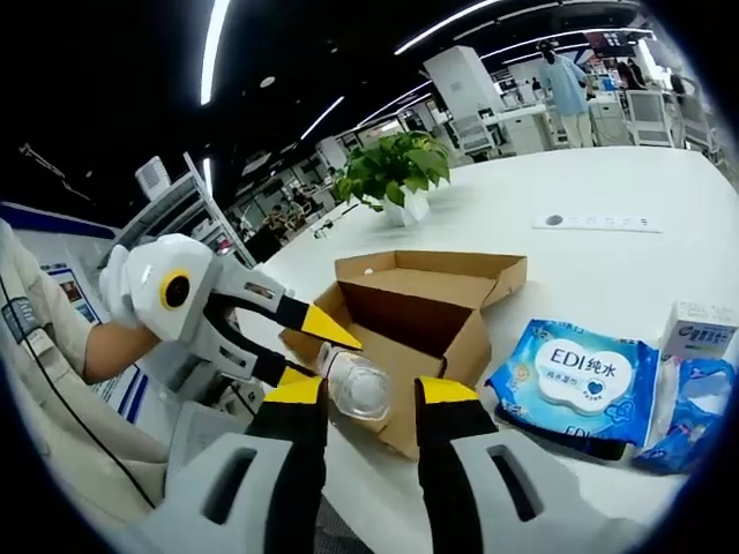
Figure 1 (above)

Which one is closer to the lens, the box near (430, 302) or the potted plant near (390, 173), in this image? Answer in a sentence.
The closer one is the box.
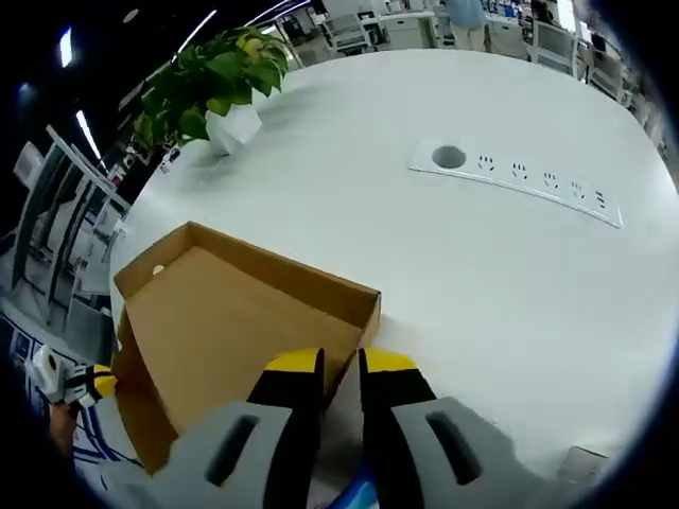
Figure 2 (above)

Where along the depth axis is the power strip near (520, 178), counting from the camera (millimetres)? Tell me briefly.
Close to 174 millimetres.
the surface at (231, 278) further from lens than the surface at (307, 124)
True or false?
false
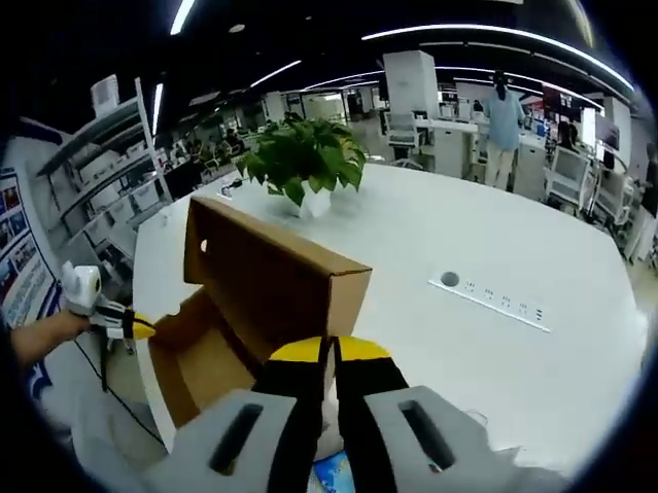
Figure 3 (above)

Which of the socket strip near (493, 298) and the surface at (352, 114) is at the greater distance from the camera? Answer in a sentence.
The surface at (352, 114), it's more distant.
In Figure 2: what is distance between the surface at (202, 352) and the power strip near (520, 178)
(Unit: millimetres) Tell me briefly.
Estimated: 364 millimetres.
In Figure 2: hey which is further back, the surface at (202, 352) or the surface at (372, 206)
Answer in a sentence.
The farther one is the surface at (372, 206).
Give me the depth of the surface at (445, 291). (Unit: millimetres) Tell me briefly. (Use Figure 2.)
Approximately 162 millimetres.
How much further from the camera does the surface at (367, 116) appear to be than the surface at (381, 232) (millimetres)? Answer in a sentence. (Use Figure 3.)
The surface at (367, 116) sits 4500 millimetres further back.
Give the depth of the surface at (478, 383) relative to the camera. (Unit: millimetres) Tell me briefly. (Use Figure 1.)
Approximately 242 millimetres.
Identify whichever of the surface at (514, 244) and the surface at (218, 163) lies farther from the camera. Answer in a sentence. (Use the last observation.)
The surface at (218, 163) is the more distant one.
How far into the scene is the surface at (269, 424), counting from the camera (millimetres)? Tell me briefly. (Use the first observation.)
Estimated at 64 millimetres.
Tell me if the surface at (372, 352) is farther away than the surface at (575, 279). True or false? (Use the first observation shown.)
true
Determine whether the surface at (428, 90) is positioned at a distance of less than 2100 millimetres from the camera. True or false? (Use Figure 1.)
false
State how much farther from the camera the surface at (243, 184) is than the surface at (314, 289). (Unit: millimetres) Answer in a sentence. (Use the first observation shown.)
I'd say 4851 millimetres.
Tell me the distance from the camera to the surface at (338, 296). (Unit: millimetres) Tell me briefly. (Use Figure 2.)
Estimated at 156 millimetres.
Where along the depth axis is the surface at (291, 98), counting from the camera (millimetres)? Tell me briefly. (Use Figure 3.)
5177 millimetres from the camera.
